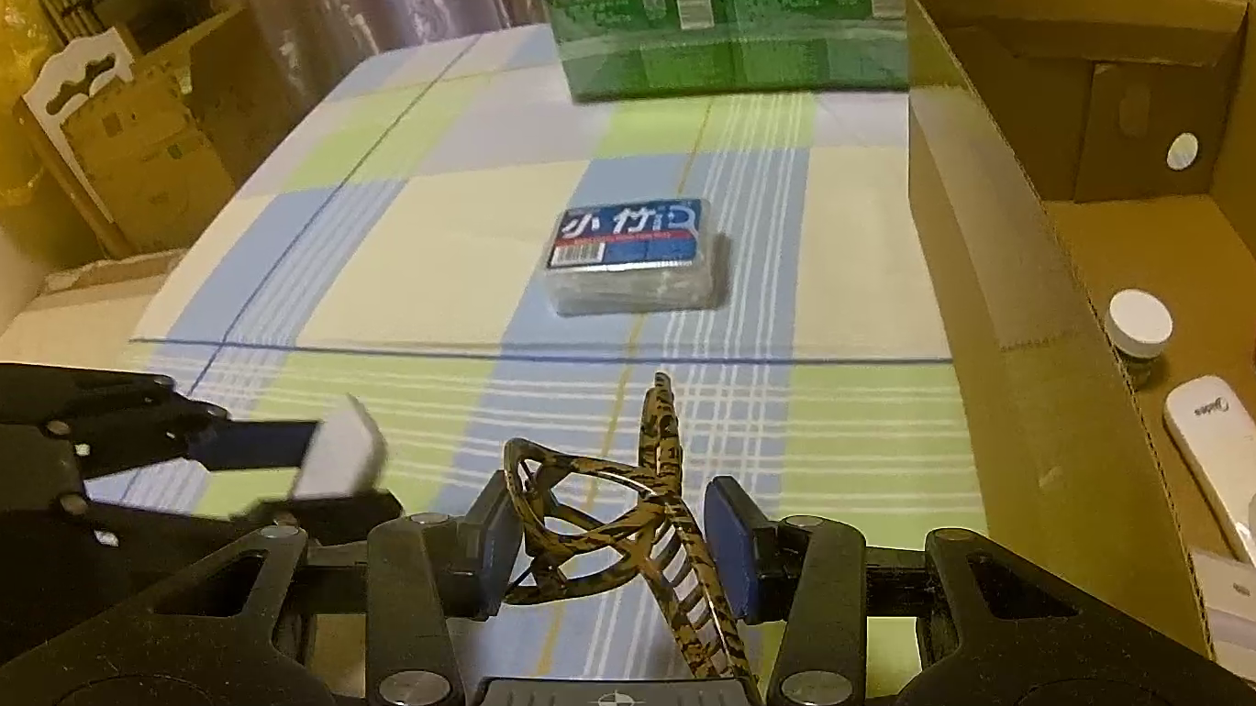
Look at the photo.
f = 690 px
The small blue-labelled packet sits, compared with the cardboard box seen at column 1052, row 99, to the left in the photo.
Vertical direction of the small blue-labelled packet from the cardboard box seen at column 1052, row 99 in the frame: down
